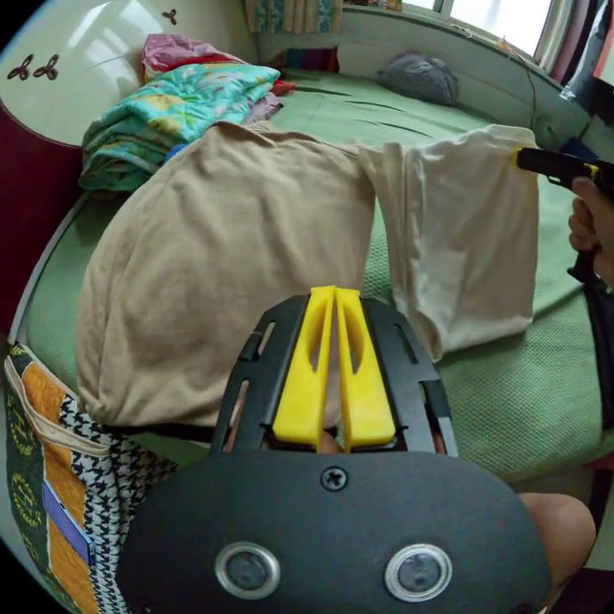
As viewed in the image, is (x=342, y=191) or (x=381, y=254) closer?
(x=342, y=191)

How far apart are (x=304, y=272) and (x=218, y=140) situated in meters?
0.181

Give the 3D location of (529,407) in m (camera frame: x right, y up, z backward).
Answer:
(0.334, -0.160, -0.229)

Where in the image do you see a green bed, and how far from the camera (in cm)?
[508,388], 24.9 cm

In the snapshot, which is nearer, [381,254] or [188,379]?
[188,379]

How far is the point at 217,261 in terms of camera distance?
0.632ft

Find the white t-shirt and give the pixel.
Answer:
[467, 231]

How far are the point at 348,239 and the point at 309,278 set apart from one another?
6.4 centimetres

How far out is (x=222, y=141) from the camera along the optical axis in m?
0.215

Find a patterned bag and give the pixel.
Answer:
(63, 504)

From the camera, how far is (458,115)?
0.719m

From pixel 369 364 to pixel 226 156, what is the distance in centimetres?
25.3

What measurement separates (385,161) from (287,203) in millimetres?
122

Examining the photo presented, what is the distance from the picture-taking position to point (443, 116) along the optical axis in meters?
0.677

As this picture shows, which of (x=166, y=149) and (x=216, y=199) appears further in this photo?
(x=166, y=149)

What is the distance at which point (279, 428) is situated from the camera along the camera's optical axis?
0.066 metres

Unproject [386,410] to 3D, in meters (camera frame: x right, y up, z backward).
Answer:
(0.025, -0.033, -0.067)

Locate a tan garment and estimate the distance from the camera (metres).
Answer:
[220,264], 0.194 metres

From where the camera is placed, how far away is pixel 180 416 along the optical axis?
17.0 centimetres

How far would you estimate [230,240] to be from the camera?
0.199m

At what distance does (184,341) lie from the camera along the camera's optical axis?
18.0 centimetres
